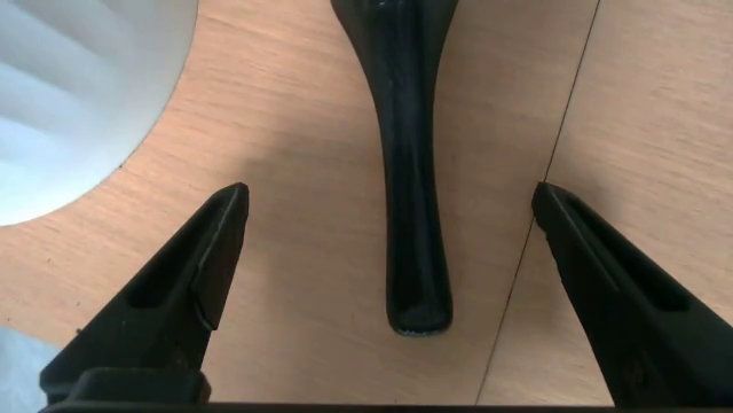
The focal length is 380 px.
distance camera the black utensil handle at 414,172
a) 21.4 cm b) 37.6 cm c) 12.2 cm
c) 12.2 cm
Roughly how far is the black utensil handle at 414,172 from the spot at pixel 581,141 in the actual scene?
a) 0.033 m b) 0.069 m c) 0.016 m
b) 0.069 m
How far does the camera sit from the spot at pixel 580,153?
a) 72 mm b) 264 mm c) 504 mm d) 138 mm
d) 138 mm
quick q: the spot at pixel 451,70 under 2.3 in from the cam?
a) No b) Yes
a) No
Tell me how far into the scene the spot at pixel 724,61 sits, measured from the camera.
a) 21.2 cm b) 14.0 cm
b) 14.0 cm
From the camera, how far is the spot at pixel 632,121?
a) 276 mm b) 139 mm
b) 139 mm
